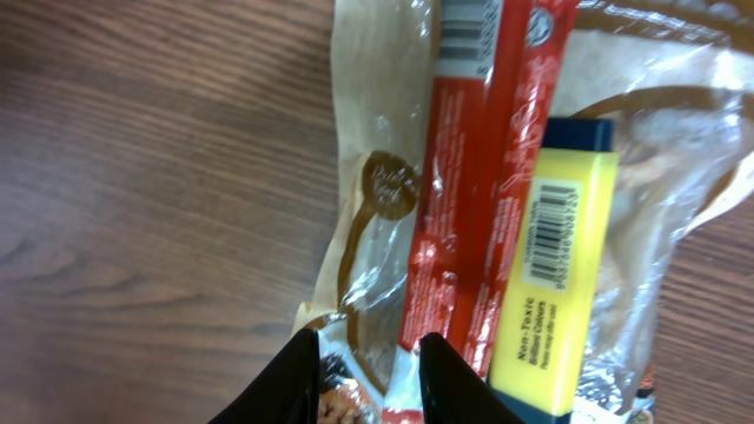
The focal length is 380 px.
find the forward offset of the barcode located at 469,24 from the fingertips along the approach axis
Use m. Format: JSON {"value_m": 0.026}
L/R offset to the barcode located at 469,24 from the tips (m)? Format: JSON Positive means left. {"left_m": -0.022}
